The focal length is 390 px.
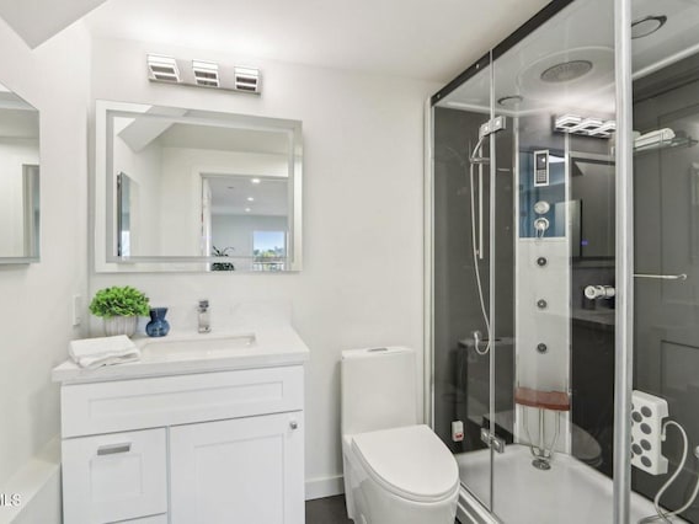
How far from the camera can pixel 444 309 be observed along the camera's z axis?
2.26m

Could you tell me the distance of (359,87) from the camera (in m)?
2.25

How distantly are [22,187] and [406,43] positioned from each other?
1.74m

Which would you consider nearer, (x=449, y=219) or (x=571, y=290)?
(x=571, y=290)

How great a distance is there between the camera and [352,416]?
2051 millimetres

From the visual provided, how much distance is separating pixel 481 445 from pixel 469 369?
38 centimetres

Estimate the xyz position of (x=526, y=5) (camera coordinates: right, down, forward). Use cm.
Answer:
(76, -110, 163)

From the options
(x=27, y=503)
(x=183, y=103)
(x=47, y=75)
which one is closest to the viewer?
(x=27, y=503)

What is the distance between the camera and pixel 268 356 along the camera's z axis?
158cm

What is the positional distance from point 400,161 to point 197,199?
3.82 ft

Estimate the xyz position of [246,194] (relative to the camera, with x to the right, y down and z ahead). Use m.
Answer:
(-0.54, -0.36, 2.08)

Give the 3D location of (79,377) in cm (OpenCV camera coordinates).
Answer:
(-95, 41, 140)

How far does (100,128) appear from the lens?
1.89 m

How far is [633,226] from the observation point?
1161 millimetres

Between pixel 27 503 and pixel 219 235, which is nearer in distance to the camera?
pixel 27 503

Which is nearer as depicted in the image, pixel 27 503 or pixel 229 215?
pixel 27 503

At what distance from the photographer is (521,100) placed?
1.73 meters

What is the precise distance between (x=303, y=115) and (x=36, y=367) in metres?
1.66

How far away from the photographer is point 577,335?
1.51m

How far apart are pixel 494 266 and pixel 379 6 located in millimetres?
1302

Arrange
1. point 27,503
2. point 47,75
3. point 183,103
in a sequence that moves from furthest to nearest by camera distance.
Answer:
point 183,103
point 47,75
point 27,503

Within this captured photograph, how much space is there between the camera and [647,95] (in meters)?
1.27

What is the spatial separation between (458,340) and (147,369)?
155cm
